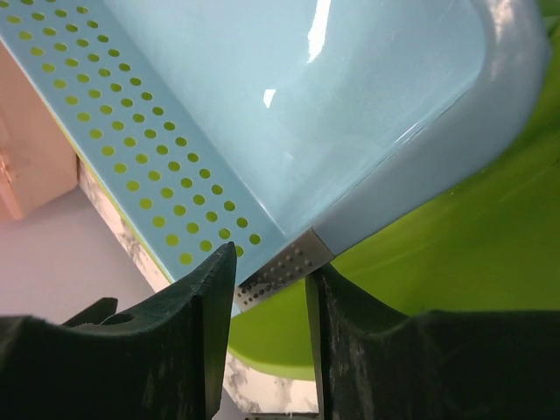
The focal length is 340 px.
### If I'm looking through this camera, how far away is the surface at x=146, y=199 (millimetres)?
218 mm

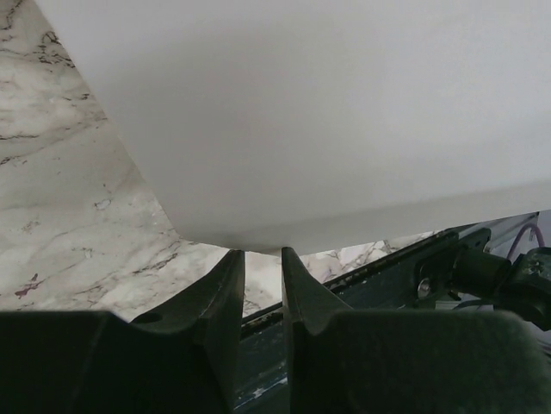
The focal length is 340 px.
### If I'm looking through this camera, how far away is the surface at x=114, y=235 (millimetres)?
205 mm

